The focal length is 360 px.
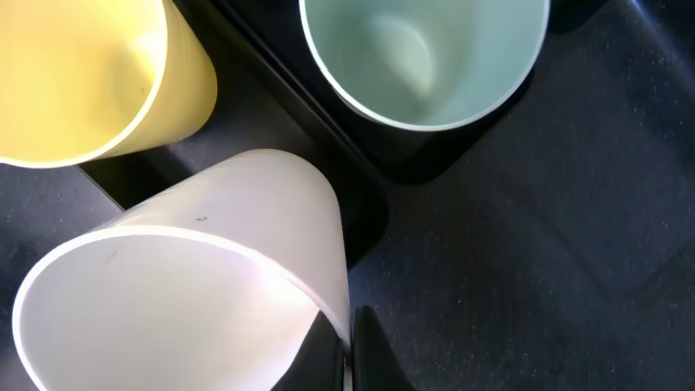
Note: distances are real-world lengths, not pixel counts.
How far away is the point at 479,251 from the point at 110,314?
181mm

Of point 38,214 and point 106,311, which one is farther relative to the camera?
point 38,214

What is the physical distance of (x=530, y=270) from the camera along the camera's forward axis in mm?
212

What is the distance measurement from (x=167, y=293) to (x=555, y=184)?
20.5 centimetres

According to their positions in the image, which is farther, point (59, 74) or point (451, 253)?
point (451, 253)

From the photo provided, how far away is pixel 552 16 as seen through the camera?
0.643 feet

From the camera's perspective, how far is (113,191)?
0.616 feet

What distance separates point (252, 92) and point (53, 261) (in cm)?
13.6

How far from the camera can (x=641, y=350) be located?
224 millimetres

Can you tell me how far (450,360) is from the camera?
0.705 feet

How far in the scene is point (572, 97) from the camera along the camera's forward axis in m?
0.200

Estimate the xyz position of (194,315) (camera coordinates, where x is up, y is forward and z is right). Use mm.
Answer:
(-37, 112, -48)

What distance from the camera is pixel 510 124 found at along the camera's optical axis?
0.200m

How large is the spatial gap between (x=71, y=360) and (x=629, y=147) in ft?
0.886

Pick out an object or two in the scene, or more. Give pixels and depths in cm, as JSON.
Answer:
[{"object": "yellow cup", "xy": [76, 76], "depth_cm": 15.1}]

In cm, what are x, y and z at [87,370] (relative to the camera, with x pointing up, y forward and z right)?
(-4.2, 8.6, -6.3)

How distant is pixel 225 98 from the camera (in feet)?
0.614
